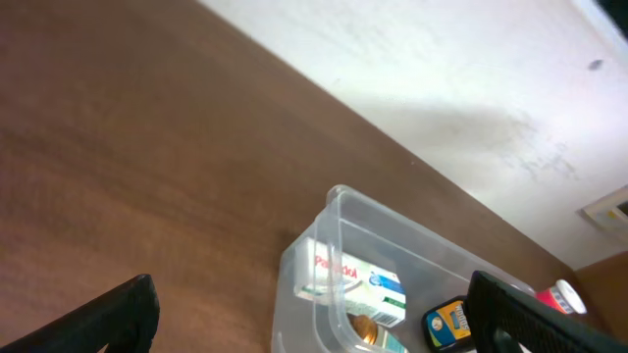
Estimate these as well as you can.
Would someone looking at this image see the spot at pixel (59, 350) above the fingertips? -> no
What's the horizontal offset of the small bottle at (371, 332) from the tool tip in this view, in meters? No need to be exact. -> right by 0.05 m
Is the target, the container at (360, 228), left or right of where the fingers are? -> right
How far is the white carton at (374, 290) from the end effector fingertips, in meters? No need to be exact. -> 0.23 m
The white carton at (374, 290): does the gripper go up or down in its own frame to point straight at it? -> down
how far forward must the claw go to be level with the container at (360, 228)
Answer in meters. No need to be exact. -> 0.18 m
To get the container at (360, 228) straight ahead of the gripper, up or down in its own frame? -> down
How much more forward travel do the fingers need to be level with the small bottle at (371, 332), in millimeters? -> 113 mm
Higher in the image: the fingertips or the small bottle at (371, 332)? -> the fingertips
